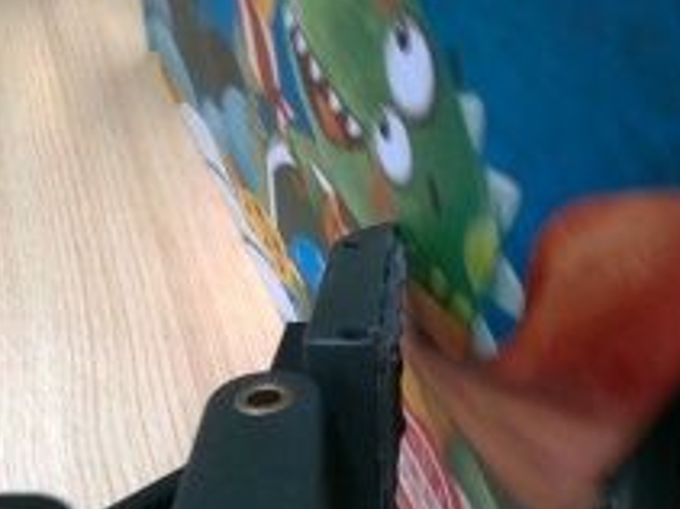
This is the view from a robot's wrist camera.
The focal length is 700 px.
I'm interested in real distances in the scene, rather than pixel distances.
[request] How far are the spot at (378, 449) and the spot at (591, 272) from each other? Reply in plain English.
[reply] I get 2.9 cm.
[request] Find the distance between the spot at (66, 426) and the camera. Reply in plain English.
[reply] About 16.6 cm from the camera.
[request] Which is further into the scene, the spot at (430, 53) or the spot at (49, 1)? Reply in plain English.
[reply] The spot at (49, 1), it's more distant.
